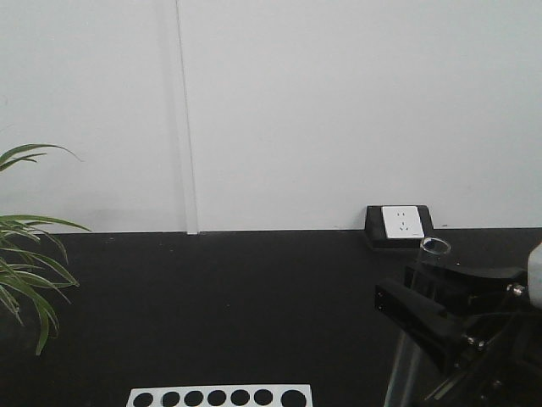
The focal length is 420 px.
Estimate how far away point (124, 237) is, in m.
1.036
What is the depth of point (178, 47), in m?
0.859
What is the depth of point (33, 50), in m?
0.861
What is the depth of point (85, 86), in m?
0.906
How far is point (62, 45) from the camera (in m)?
0.865
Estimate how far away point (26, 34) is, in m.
0.850
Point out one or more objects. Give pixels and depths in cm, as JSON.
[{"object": "green potted plant", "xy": [30, 275], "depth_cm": 65.5}]
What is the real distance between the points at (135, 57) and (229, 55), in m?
0.199
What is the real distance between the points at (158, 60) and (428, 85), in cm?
58.5
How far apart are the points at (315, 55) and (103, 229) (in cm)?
66.5
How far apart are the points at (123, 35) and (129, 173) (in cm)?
30.5
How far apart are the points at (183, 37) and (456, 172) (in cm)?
69.8
